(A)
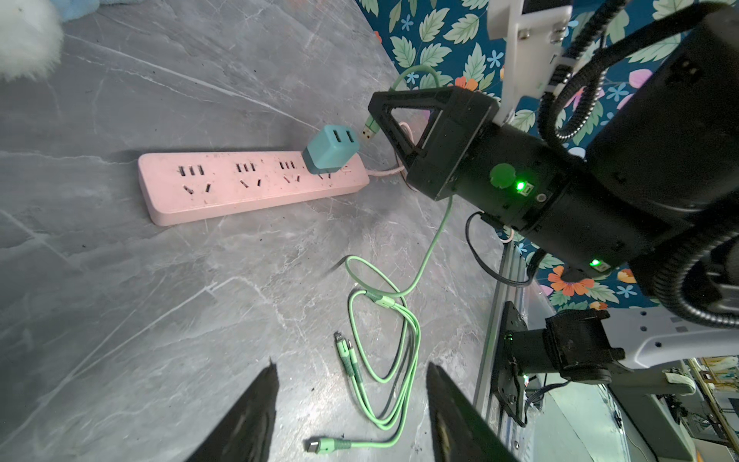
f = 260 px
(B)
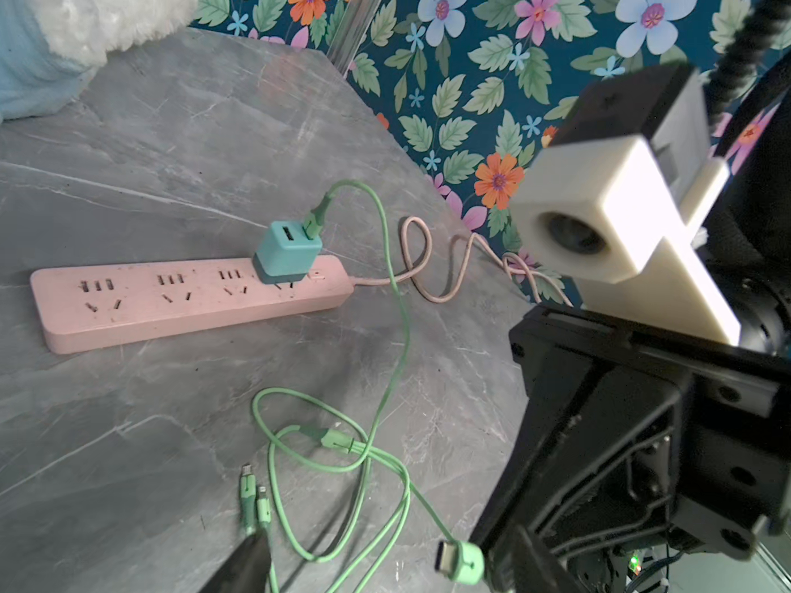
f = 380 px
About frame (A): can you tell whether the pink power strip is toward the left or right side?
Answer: left
